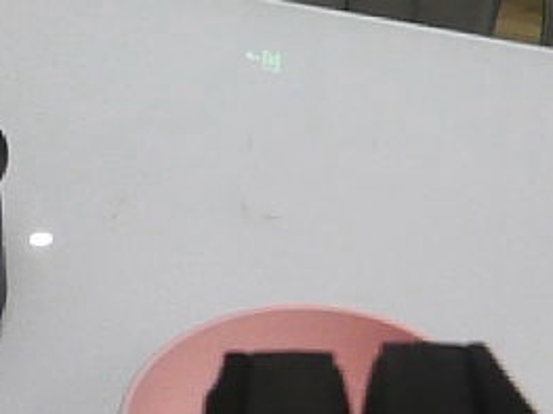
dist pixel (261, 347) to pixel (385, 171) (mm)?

From pixel (261, 347) to pixel (385, 171) it is 270 millimeters.

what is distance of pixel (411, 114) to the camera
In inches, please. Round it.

Pixel (411, 114) is at a depth of 30 inches.

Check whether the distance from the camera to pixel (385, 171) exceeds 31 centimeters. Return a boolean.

True

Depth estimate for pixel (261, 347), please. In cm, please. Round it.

Seen from the camera, pixel (261, 347) lies at a depth of 43 centimeters.

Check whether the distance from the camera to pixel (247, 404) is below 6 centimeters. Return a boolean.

False

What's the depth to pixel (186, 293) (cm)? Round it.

Pixel (186, 293) is at a depth of 54 centimeters.

